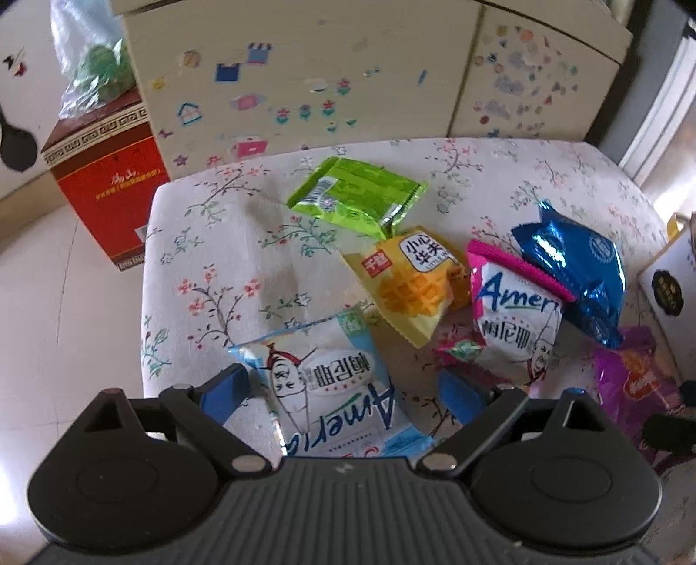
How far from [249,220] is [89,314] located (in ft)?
1.583

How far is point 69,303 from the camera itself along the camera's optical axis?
465 millimetres

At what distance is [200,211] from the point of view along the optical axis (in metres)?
0.216

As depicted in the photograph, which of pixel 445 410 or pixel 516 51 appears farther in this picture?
pixel 516 51

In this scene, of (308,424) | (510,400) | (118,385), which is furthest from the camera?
(118,385)

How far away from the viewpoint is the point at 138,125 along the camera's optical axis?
1.051ft

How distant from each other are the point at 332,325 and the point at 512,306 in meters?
0.087

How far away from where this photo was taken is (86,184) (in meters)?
0.339

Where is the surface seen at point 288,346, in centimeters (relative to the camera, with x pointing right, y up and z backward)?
(-2.5, -2.4, -13.9)

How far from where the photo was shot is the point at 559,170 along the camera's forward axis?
0.281 meters

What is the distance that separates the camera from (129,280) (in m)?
0.498

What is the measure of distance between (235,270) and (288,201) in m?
0.062

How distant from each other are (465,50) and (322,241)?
21.0 centimetres

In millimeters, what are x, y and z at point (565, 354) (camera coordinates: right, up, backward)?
(138, -39, -165)

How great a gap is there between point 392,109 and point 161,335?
9.80 inches

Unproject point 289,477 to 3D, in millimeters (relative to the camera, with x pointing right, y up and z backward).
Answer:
(-10, -35, -53)

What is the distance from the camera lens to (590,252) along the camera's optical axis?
144mm

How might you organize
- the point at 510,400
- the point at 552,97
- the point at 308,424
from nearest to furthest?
the point at 510,400
the point at 308,424
the point at 552,97

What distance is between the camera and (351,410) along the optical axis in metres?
0.131

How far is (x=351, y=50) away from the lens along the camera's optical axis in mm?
191

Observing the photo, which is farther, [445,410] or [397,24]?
[397,24]

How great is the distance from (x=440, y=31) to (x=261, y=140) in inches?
6.87

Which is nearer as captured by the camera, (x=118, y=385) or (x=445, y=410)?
(x=445, y=410)
